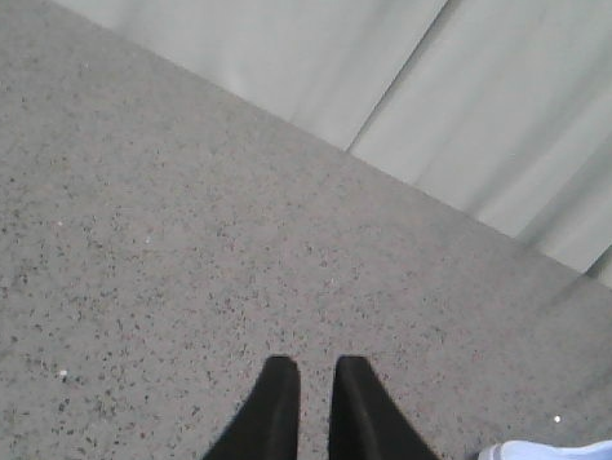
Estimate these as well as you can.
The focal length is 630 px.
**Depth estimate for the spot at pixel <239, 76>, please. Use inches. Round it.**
Approx. 24 in

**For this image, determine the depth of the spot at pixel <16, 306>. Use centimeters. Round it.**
Approx. 30 cm

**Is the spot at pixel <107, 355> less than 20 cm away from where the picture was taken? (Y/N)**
N

